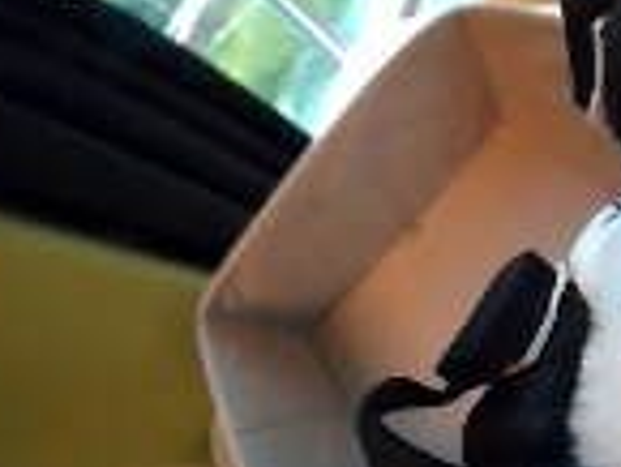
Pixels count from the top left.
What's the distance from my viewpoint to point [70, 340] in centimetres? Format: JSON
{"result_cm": 34.8}
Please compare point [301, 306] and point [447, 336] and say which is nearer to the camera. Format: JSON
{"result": "point [447, 336]"}
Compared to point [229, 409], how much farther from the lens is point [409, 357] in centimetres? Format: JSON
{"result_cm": 6.9}
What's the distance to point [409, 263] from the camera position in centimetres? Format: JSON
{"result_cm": 36.8}
